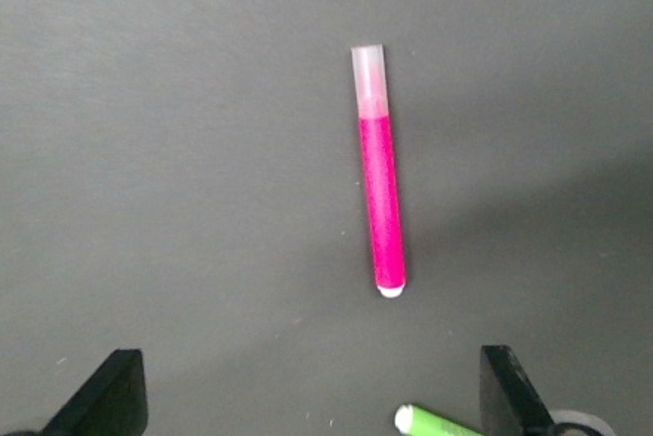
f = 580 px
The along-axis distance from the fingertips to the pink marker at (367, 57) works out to 5 in.
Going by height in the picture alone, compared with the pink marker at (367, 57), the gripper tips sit lower.
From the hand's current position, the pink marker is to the right.
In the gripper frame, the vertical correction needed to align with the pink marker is 4 in up.
